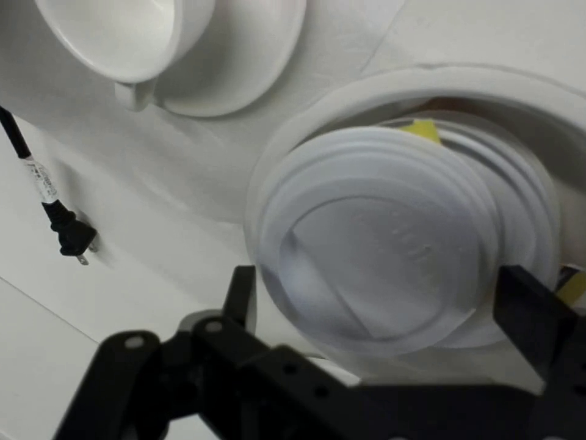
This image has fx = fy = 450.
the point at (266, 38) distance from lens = 18.0 centimetres
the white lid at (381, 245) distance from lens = 15.5 centimetres
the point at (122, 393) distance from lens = 9.0 centimetres
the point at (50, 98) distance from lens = 24.6 centimetres
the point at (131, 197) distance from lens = 29.3 centimetres
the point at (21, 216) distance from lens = 36.5 centimetres
